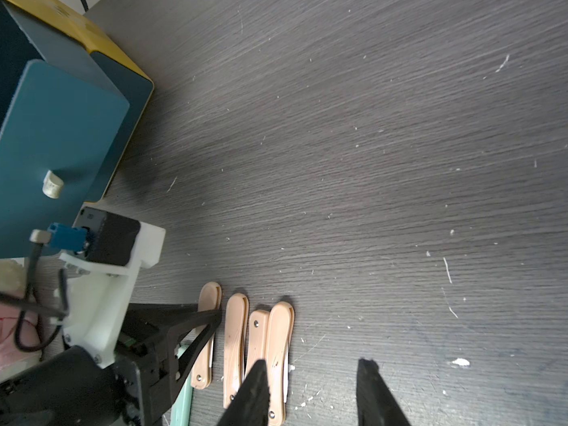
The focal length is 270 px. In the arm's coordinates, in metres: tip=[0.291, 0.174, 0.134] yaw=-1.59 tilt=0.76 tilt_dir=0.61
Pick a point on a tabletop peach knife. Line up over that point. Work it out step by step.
Tabletop peach knife: at (210, 297)
Going straight down, the gripper lands at: (322, 372)
Gap right in the image ≈ -0.196 m
Gap up in the image ≈ -0.005 m, ignoring height (the point only appears above the landing spot because of the viewpoint)
Image right, in the arm's axes = (cos(yaw), sin(yaw)) = (cos(-1.59), sin(-1.59)) = (-0.019, -1.000)
Image up, in the arm's axes = (-sin(yaw), cos(yaw)) = (1.000, -0.019)
Move = gap right × image right + gap up × image up = -0.196 × (-0.019, -1.000) + (-0.005) × (1.000, -0.019) = (-0.001, 0.196) m
New position = tip + move = (0.291, 0.174) + (-0.001, 0.196) = (0.290, 0.370) m
Length of the move = √((-0.001)² + 0.196²) = 0.196 m
Lined up already (within 0.02 m)? 0.196 ≥ 0.02, so no
